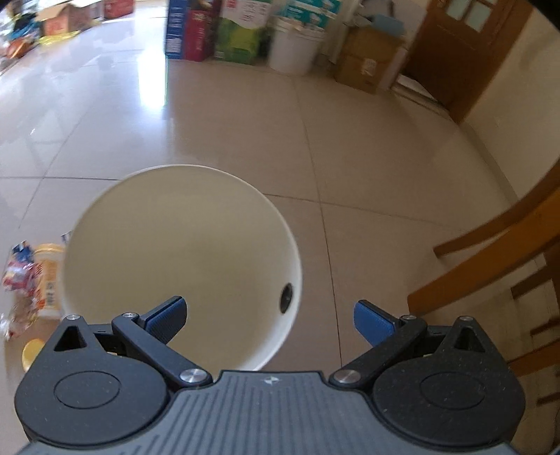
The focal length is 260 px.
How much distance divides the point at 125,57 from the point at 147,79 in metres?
0.297

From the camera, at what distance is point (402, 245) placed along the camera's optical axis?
68.3 cm

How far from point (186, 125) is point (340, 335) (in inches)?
26.67

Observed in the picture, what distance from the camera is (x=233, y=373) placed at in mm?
58

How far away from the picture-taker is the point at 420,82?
1.543 meters

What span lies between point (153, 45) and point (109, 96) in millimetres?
491

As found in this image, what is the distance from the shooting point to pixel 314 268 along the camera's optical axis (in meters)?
0.574

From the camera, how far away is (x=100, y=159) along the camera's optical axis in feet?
1.760

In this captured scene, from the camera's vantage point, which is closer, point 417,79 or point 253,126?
point 253,126

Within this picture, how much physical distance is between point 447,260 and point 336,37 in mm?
1138

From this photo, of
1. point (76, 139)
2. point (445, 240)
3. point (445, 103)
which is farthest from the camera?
point (445, 103)

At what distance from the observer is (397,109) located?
1098 mm

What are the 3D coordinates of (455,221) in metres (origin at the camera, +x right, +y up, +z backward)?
(0.671, 0.079, -0.826)

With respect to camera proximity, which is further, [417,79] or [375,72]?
[417,79]

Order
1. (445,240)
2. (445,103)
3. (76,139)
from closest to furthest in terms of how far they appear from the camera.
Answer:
(76,139) → (445,240) → (445,103)

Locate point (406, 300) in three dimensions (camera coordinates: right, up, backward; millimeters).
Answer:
(330, -150, -607)

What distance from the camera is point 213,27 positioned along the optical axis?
0.798 metres

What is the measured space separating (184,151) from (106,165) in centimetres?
21.4

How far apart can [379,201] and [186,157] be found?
555 millimetres

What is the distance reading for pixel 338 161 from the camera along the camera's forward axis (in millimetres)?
758

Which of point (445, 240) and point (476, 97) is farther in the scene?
point (476, 97)

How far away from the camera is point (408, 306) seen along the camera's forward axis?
60.8cm

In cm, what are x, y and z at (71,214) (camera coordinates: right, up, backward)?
(-47.3, 6.5, -45.4)
